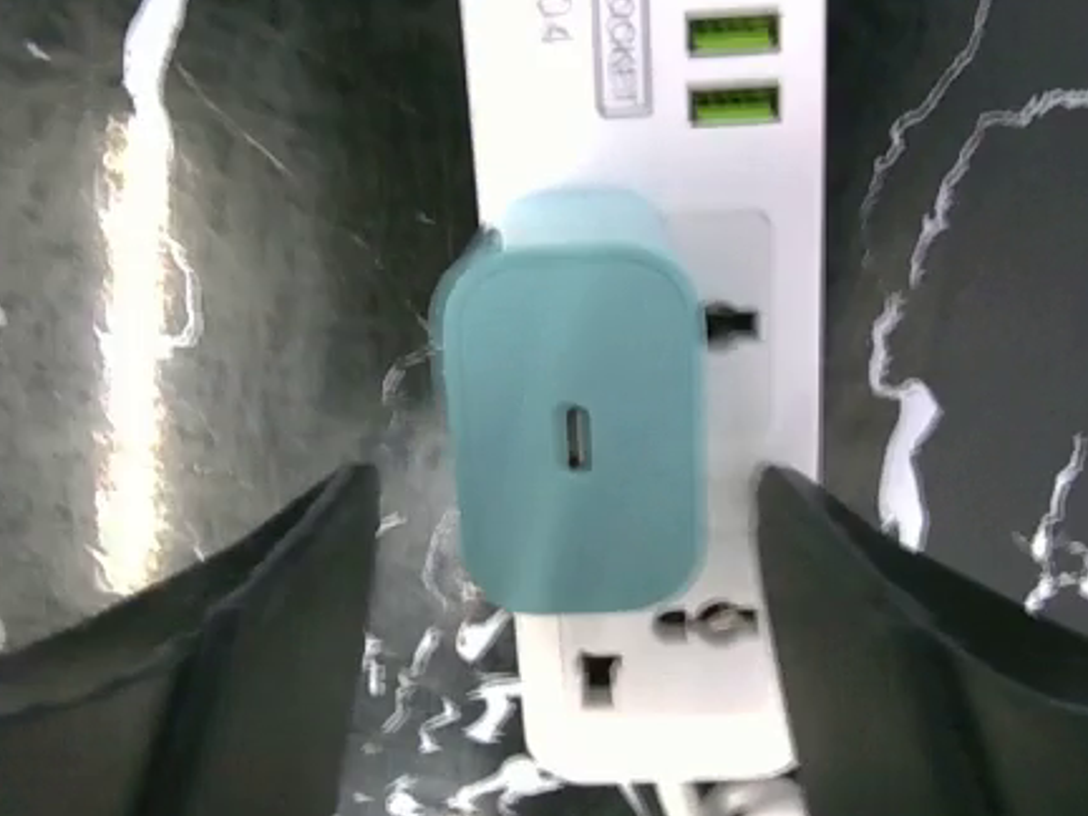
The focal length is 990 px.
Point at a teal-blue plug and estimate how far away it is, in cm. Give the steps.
Position in the image: (570, 343)
Edge pixels: (446, 412), (702, 391)
Apparent size = √((702 - 446)² + (412 - 391)²) = 257 px
Physical size ≈ 2.7 cm
Distance from the camera = focal length × physical size / apparent size = 990 × 2.7 / 257 = 10.4 cm
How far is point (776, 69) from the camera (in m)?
0.132
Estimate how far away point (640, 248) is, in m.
0.099
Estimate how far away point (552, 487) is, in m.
0.106
